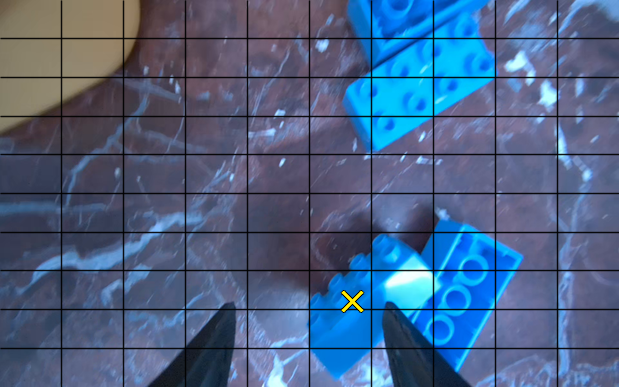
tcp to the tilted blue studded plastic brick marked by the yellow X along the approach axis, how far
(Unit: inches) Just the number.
0.3
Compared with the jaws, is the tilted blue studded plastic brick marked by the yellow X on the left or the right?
right
